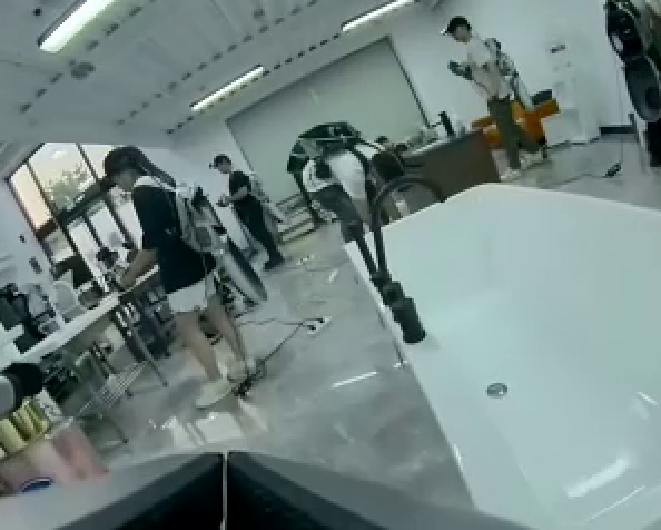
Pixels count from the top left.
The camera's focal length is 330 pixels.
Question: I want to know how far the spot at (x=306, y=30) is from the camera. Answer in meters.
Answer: 4.506

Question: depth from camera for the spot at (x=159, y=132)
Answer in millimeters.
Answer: 4642

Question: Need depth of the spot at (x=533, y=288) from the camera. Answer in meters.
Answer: 1.319

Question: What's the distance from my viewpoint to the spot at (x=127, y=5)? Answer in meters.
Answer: 2.108

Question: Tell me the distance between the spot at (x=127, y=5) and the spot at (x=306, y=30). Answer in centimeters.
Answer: 299.1

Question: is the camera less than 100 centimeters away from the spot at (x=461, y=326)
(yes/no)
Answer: No

